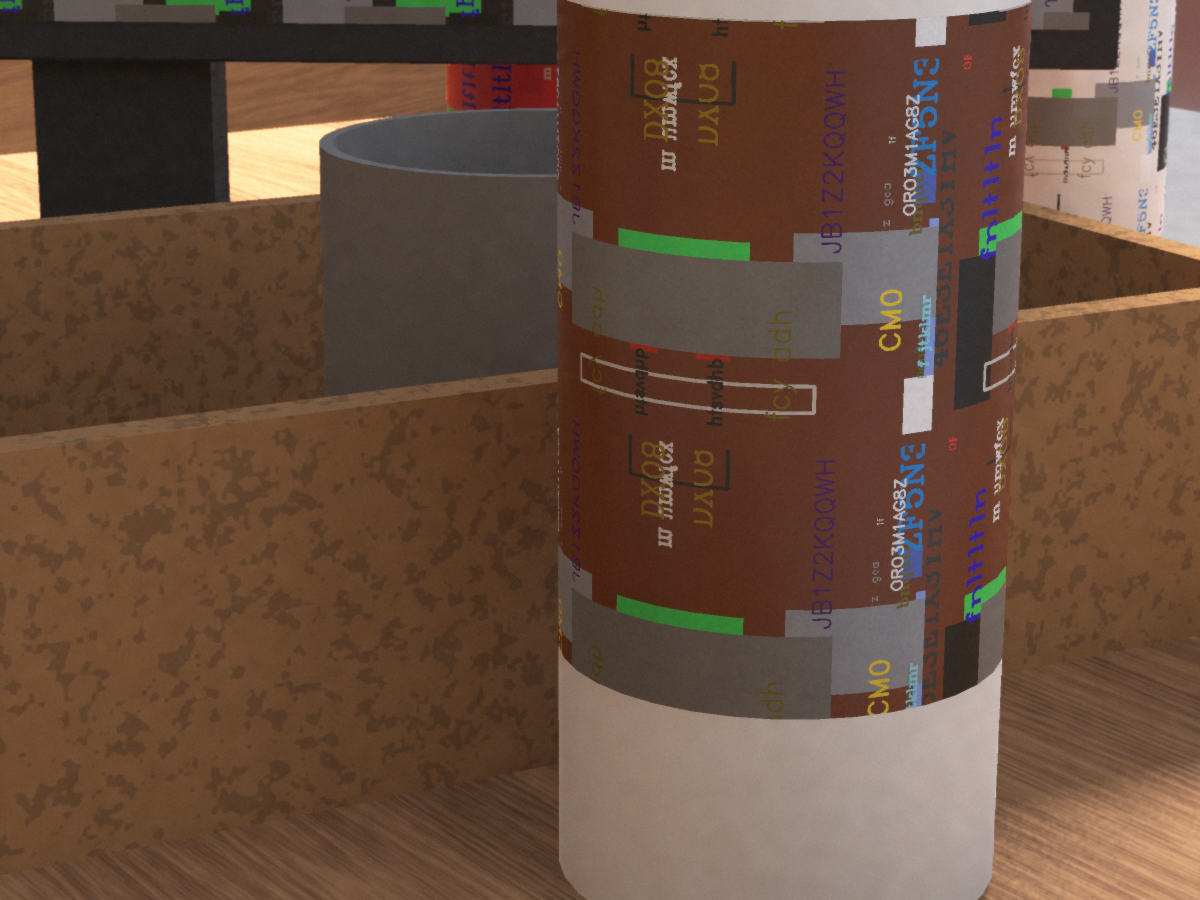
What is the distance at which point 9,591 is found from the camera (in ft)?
1.501

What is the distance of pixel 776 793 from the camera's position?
17.10 inches

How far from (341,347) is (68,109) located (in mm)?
300

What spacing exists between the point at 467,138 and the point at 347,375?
0.258 feet

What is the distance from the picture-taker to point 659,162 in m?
0.414

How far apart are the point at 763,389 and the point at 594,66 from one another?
0.056m

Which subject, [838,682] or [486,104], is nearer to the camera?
[838,682]

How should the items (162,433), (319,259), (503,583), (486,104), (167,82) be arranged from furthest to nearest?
(486,104) → (167,82) → (319,259) → (503,583) → (162,433)

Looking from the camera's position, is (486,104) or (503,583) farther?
(486,104)

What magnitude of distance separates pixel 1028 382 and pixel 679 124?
163mm

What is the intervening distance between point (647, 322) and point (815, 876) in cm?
9.4

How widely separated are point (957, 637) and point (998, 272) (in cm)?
5.9

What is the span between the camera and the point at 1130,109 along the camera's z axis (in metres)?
0.964

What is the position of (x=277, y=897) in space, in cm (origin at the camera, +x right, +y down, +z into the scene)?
(-5.5, 7.6, 46.1)

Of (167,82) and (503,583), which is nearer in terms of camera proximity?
(503,583)

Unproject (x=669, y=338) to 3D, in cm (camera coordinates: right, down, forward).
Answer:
(1.1, -1.7, 42.0)

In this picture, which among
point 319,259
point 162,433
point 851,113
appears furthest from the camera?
point 319,259

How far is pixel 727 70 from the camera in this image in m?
0.405

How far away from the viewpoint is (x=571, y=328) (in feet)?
1.441

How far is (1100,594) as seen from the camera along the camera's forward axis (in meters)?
0.574

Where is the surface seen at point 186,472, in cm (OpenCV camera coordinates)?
(-7.1, 0.4, 46.8)

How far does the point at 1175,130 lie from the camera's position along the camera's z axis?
20.570 ft

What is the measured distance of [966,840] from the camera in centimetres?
45.3
